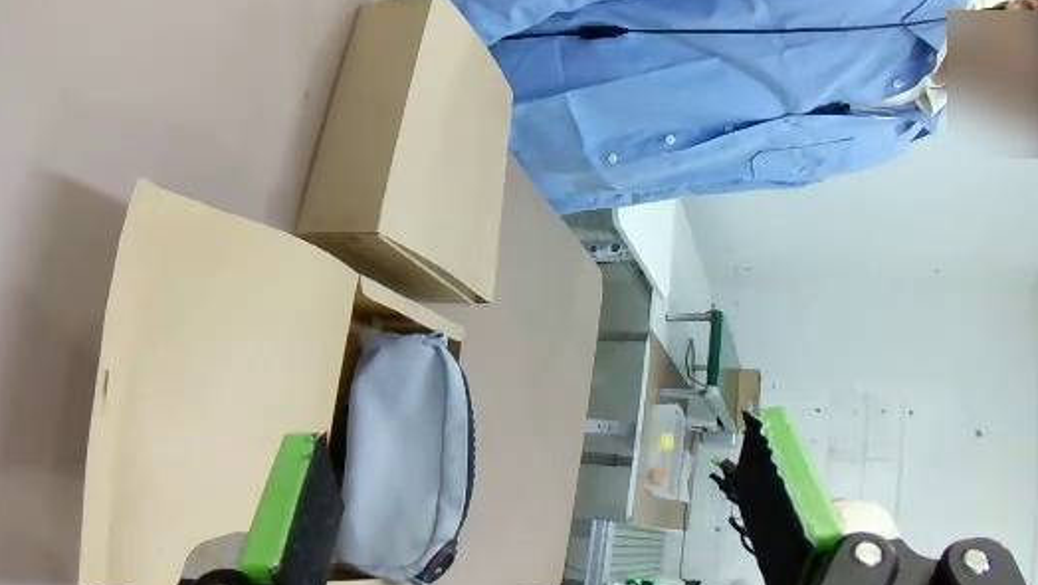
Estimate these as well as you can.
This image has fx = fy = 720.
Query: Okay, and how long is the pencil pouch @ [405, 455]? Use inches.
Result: ~8.4 inches
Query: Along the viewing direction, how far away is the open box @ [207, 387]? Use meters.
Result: ~0.393 meters
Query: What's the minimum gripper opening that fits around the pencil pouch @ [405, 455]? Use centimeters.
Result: ~10.6 centimeters
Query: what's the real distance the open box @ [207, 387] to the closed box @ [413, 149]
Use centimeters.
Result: ~27.3 centimeters
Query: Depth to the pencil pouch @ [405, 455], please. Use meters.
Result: ~0.580 meters
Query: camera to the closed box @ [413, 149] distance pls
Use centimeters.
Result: ~58.6 centimeters
